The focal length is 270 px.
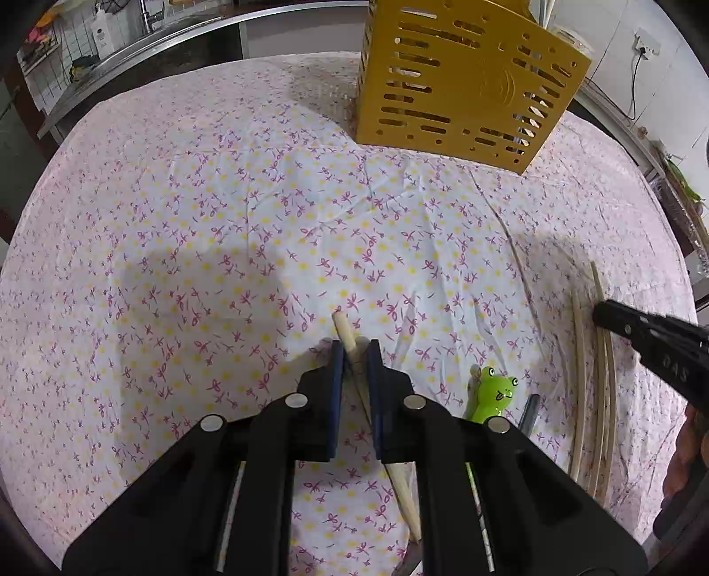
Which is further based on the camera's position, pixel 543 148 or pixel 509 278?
pixel 543 148

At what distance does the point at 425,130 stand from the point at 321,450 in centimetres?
19.8

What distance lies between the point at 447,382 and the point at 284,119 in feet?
0.696

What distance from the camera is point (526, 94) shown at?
0.126m

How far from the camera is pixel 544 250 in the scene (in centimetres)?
16.4

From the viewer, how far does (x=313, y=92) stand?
20.3cm

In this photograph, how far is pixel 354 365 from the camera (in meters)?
0.121

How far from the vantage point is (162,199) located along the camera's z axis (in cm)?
14.5

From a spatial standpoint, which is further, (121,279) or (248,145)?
(248,145)

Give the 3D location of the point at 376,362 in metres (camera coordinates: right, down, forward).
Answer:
(0.009, 0.031, 0.102)

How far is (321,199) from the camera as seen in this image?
15.6cm

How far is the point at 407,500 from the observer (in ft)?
0.315

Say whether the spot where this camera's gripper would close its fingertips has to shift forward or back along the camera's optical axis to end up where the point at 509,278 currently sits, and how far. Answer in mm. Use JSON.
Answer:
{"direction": "forward", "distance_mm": 19}

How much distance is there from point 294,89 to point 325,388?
0.249 meters

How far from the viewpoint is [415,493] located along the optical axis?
0.330 ft

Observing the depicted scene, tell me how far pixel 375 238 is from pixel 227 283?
8.3 cm

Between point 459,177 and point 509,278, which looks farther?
point 459,177

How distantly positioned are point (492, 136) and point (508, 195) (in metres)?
0.047

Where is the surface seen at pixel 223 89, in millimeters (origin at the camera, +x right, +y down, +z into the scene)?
(-134, -197, 204)

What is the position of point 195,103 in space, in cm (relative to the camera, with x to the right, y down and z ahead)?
(-15.8, -17.8, 19.3)

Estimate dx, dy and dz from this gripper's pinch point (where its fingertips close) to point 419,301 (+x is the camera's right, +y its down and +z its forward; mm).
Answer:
(34, -25, 7)

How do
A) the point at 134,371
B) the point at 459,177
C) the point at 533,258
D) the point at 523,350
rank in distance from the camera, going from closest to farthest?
the point at 134,371 → the point at 523,350 → the point at 533,258 → the point at 459,177

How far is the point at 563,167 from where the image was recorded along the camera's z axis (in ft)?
0.713

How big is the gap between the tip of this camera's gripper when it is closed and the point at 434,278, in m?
0.059

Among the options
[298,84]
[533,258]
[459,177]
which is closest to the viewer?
[533,258]

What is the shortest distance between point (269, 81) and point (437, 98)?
17.5 cm

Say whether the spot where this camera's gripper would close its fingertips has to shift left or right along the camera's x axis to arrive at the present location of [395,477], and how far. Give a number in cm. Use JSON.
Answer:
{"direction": "right", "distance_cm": 1.9}
